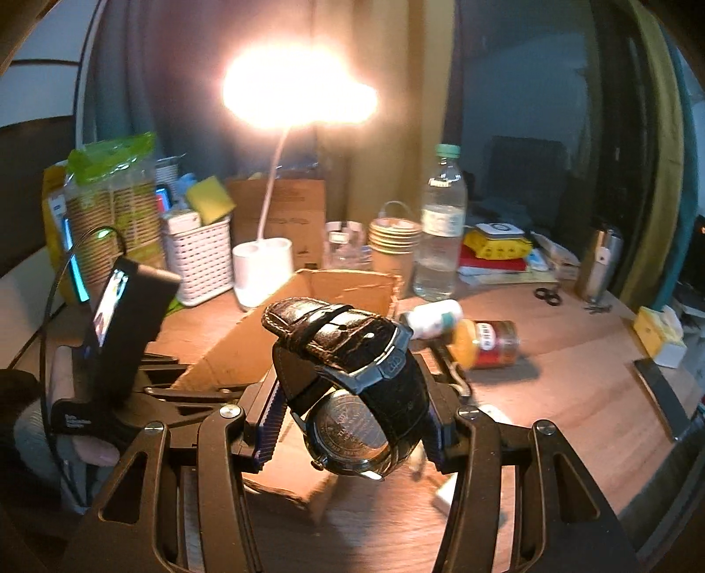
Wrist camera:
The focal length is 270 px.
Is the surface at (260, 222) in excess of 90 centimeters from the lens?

no

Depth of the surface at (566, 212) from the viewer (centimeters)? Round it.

Somewhere near 71 centimeters.

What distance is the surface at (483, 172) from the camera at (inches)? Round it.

I'd say 23 inches.

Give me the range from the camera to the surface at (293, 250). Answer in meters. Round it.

Looks like 0.44 meters.

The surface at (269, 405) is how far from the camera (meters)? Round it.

The depth is 0.08 meters.

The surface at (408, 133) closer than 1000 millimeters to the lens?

yes

